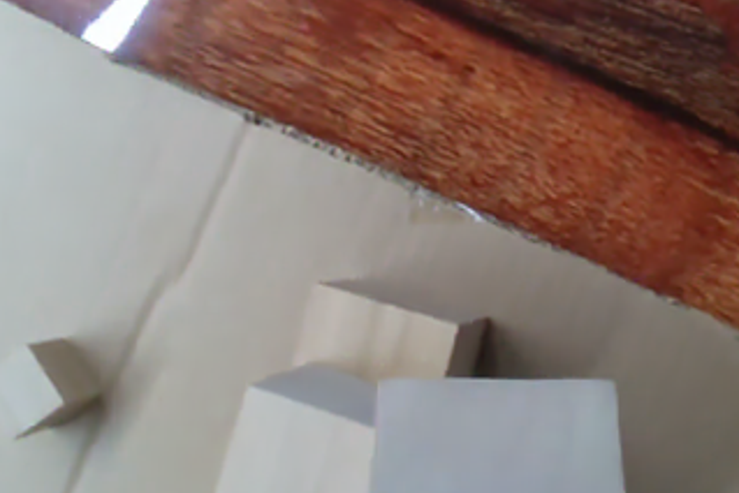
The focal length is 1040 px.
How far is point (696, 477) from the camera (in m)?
0.434
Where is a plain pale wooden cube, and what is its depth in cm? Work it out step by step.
Pixel: (40, 387)
Edge pixels: (15, 353), (62, 422)
Size in pixels = √((62 - 15)² + (422 - 353)²) = 83 px
Real size ≈ 3.6 cm
Depth = focal length × real size / size in pixels = 1040 × 3.6 / 83 = 45.1 cm
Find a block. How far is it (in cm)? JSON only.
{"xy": [376, 334], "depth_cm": 39.0}
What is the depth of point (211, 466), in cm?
46.4
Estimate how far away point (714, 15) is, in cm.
43.6
